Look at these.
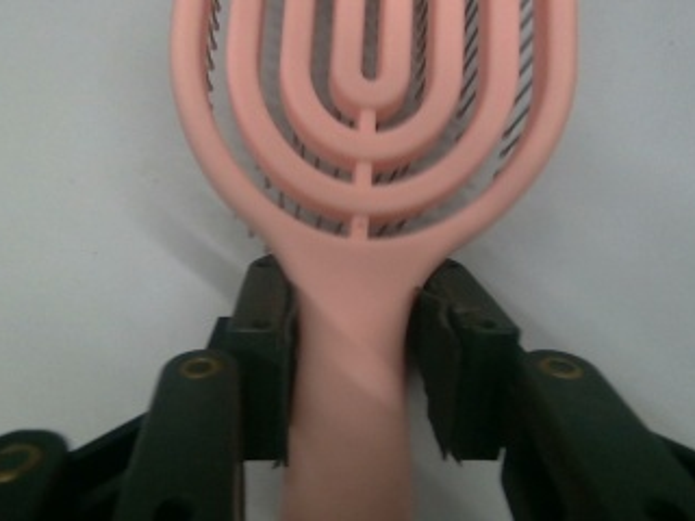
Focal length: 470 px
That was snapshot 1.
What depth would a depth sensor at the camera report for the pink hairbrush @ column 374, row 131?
About 8.3 centimetres.
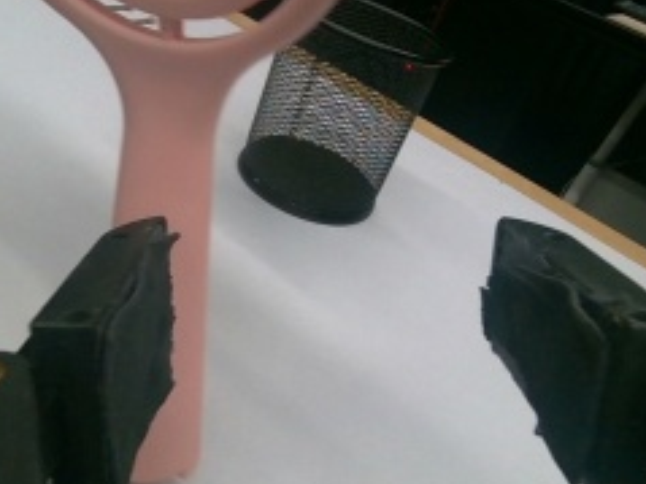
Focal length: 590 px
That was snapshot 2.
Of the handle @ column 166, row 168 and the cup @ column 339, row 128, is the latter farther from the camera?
Yes.
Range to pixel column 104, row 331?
About 6.4 centimetres.
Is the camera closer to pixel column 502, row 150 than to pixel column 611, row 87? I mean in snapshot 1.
Yes.
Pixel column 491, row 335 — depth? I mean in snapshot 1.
About 7.1 centimetres.
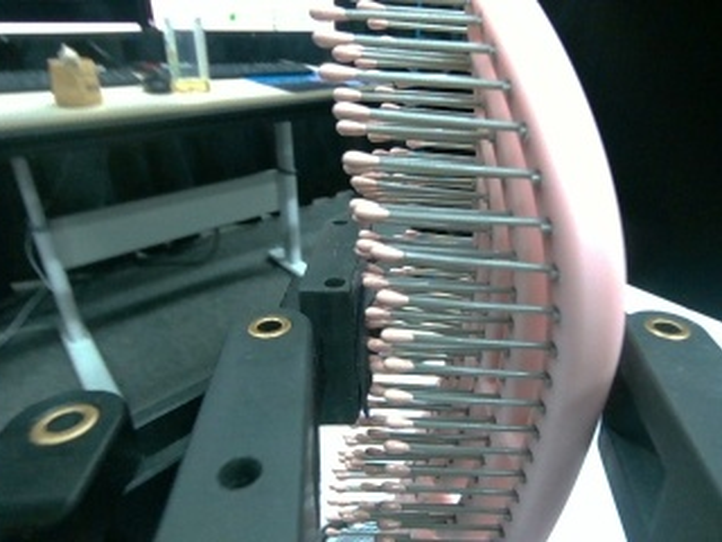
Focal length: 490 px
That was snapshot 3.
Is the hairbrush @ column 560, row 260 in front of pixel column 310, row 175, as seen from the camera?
Yes.
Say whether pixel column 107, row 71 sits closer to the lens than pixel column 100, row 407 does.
No.
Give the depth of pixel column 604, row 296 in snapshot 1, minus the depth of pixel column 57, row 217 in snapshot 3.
-133.4 centimetres.
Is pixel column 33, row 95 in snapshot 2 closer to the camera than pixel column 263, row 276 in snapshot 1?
No.
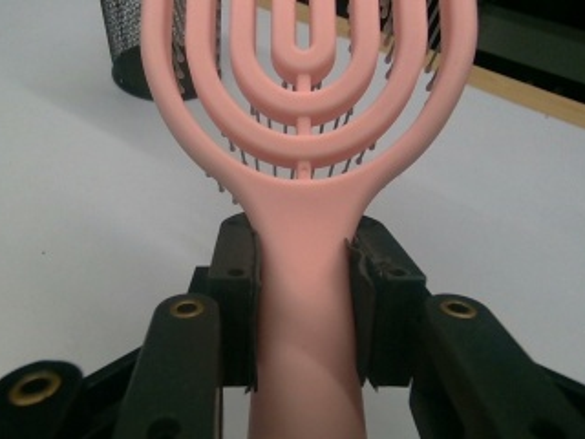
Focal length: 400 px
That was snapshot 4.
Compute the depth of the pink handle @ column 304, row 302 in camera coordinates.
About 8.6 centimetres.
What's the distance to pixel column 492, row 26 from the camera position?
About 145.8 centimetres.
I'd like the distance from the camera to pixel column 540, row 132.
About 32.8 centimetres.
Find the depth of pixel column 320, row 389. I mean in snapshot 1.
About 7.9 centimetres.
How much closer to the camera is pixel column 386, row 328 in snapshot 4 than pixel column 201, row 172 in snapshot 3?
183.3 centimetres.
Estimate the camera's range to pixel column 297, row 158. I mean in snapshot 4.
About 9.4 centimetres.
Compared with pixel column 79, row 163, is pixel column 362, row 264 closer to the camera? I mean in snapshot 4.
Yes.
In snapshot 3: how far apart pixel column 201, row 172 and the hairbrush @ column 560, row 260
About 197.7 centimetres.
